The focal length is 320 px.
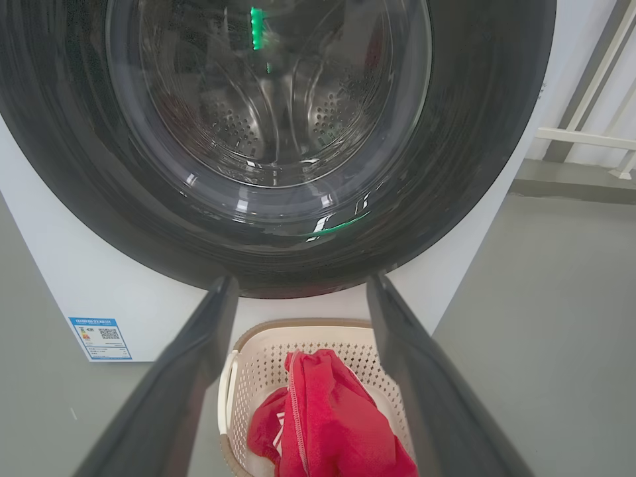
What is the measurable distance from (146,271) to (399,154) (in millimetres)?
354

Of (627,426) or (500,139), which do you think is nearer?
(500,139)

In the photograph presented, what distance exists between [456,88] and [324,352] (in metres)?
0.360

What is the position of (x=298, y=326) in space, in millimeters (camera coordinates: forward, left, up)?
(489, 30, -136)

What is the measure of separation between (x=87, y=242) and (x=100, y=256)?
0.024m

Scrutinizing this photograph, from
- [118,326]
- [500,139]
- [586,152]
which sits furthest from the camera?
[586,152]

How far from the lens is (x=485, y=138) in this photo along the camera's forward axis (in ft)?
1.123

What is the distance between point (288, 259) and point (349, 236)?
0.085m

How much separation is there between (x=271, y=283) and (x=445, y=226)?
23.0cm

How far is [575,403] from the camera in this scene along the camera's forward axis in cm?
64.5

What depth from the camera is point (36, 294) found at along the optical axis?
1.875 feet

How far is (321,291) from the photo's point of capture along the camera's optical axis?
17.07 inches

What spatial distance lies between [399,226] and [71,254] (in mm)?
418

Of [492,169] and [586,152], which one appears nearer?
[492,169]

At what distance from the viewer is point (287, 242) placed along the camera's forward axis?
1.368 feet

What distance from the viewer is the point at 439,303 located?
474 mm

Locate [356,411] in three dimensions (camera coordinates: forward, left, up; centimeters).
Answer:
(39.8, -4.9, -22.0)

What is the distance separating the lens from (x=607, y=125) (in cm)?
133.5

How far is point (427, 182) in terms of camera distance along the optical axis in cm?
38.2

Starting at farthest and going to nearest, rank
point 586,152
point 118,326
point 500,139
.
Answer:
1. point 586,152
2. point 118,326
3. point 500,139

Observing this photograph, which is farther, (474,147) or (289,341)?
(289,341)

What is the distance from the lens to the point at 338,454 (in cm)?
36.4

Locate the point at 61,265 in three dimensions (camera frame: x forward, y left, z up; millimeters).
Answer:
(393, 335, -35)
